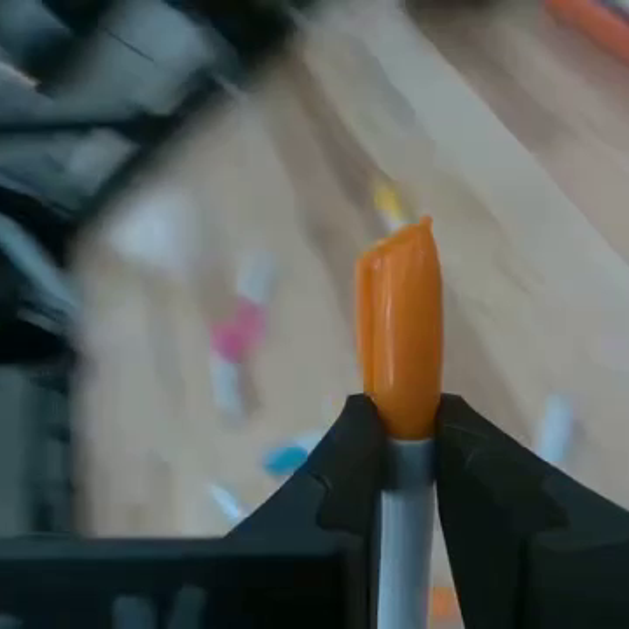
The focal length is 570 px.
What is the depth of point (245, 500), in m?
0.416
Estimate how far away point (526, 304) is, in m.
0.345
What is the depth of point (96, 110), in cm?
65.4
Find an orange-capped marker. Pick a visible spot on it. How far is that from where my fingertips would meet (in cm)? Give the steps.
Where the fingertips would meet: at (406, 413), depth: about 10.9 cm
Orange-capped marker: at (397, 264), depth: about 9.5 cm
Ahead = object depth - fingertip depth = 9.5 - 10.9 = -1.4 cm
Right of the fingertips: about -0.3 cm
Down from the fingertips: about -2.7 cm
Total distance = sqrt(ahead^2 + right^2 + down^2) = sqrt((-1.4)^2 + (-0.3)^2 + (-2.7)^2) = 3.1 cm
